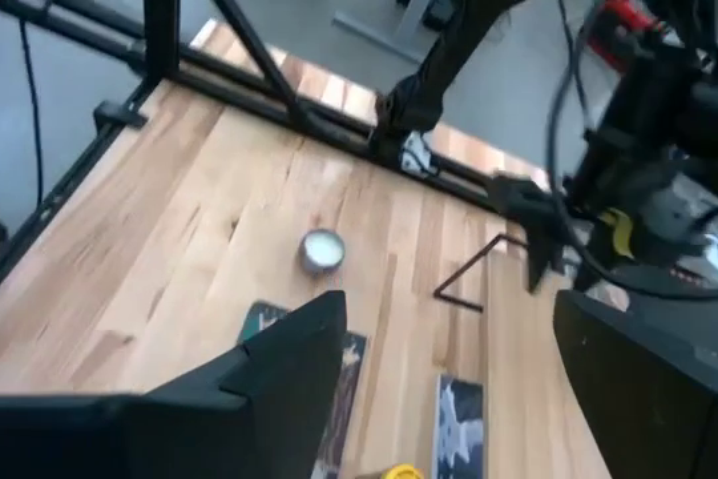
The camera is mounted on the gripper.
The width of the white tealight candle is 51 millimeters.
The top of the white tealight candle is 31 millimeters above the table.
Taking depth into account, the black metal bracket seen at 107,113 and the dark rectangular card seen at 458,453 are 631 millimeters apart.
